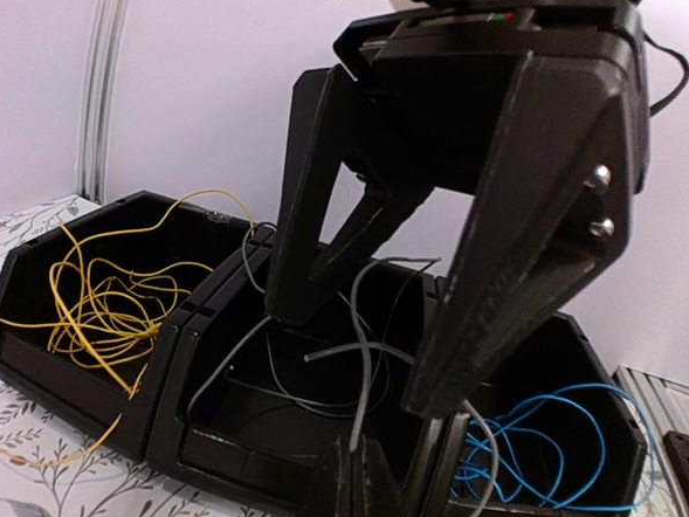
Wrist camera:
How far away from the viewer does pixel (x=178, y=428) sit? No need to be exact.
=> 0.15 m.
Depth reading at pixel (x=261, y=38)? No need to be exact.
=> 0.37 m.
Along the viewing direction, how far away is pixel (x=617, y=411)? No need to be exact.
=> 0.18 m.
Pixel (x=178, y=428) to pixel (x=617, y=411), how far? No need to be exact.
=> 0.23 m.
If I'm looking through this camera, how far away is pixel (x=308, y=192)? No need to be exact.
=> 0.11 m.
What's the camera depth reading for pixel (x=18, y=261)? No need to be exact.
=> 0.17 m.
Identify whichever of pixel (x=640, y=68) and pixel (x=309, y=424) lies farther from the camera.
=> Pixel (x=309, y=424).
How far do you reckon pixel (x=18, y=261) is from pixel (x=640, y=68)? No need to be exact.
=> 0.27 m.
